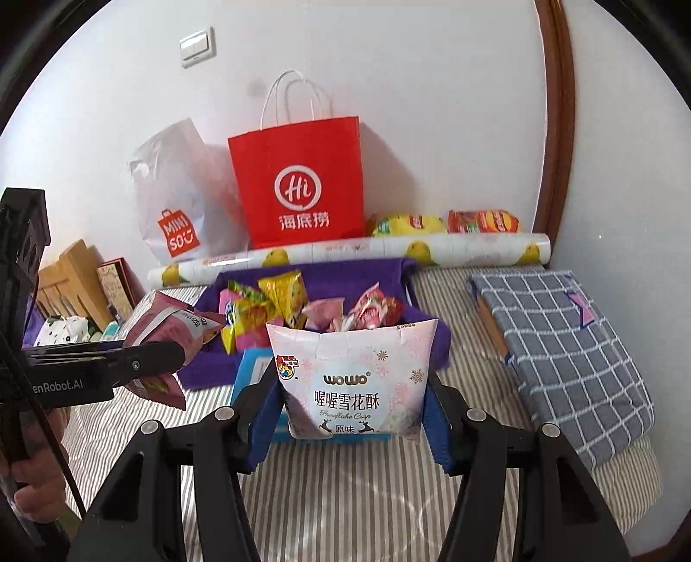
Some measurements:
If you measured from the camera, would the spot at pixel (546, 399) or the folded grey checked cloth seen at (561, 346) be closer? The spot at pixel (546, 399).
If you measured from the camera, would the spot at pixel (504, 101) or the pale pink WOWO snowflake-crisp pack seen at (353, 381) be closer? The pale pink WOWO snowflake-crisp pack seen at (353, 381).
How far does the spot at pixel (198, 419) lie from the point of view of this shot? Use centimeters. 26.1 centimeters.
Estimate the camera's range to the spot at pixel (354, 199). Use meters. 0.446 meters.
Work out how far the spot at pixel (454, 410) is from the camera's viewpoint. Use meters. 0.075 meters.
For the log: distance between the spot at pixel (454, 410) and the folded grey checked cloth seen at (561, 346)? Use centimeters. 32.0 centimeters.
